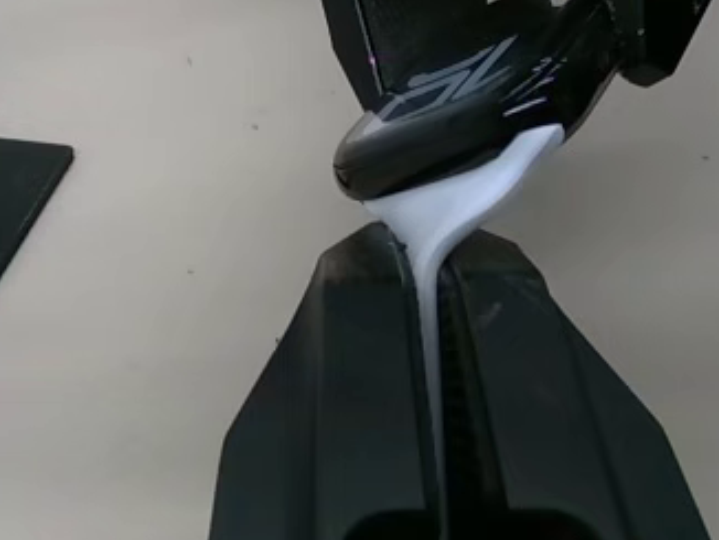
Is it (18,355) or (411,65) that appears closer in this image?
(411,65)

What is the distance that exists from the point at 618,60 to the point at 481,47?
0.056ft

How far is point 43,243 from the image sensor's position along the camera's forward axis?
0.247 m

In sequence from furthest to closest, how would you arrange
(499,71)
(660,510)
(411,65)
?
(411,65)
(499,71)
(660,510)

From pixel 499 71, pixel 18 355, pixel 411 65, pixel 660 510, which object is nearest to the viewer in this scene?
pixel 660 510

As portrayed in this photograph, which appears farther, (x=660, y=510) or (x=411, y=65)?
(x=411, y=65)

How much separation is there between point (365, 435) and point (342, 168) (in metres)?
0.049

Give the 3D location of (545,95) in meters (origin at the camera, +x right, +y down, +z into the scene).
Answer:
(0.019, -0.018, 0.091)

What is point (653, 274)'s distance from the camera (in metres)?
0.184

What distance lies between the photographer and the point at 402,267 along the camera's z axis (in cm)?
8.3

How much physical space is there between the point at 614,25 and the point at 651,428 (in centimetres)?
4.3

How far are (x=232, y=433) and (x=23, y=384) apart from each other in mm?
170

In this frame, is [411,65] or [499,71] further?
[411,65]

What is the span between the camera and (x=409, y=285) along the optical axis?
0.080 m

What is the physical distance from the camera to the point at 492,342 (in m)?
0.073

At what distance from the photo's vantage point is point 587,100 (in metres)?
0.093

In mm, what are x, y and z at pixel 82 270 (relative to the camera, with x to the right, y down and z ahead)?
(-76, 0, 237)

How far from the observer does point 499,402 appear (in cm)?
6.8

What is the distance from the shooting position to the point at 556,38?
95 millimetres

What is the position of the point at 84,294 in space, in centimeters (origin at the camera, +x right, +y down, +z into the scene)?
(-7.3, 0.6, 23.2)

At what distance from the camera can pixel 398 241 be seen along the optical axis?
91 mm

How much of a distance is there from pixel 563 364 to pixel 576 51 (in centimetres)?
3.7

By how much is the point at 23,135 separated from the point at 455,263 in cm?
23.1
